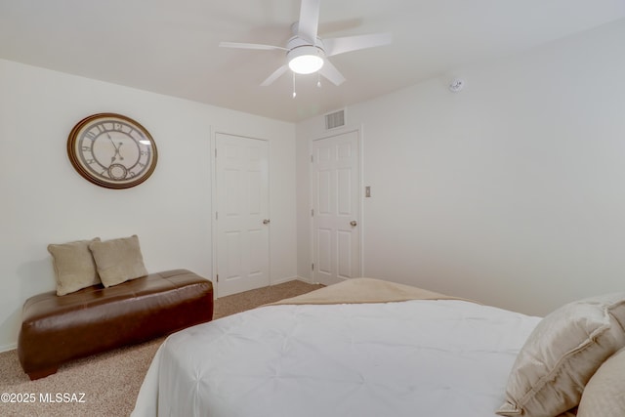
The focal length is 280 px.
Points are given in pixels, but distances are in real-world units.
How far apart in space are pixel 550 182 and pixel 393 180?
1.37 m

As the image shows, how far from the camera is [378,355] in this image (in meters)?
1.11

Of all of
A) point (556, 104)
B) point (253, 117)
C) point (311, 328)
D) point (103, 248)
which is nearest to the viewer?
point (311, 328)

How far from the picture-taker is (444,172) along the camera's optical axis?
107 inches

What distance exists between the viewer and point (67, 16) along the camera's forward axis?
1.77m

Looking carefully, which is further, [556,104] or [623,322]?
[556,104]

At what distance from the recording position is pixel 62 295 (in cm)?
223

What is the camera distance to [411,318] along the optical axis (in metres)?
1.46

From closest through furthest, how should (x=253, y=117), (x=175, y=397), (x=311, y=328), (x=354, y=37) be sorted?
1. (x=175, y=397)
2. (x=311, y=328)
3. (x=354, y=37)
4. (x=253, y=117)

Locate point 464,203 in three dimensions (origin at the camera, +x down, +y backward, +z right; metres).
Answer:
(-0.05, -2.60, 1.43)

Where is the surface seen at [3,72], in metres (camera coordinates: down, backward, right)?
(-1.13, -2.30, -2.57)

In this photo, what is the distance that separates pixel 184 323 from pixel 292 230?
7.03 feet

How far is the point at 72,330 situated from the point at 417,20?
3.23 m

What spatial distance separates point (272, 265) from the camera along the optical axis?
4.09 meters

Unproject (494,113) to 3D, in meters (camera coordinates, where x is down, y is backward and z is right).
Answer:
(-0.82, -2.40, 1.58)

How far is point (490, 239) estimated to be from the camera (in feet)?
8.04

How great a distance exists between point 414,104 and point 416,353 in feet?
8.41

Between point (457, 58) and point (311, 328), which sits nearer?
point (311, 328)

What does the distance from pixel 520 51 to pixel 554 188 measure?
1.15 meters

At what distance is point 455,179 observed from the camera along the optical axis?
266cm

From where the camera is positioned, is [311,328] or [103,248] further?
[103,248]

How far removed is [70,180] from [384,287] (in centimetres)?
298

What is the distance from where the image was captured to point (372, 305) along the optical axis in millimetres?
1679
